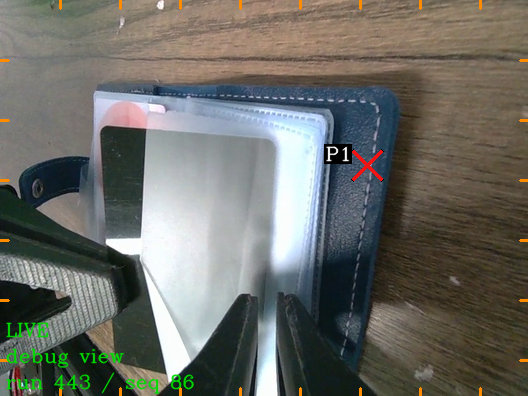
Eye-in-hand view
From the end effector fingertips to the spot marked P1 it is five centimetres.
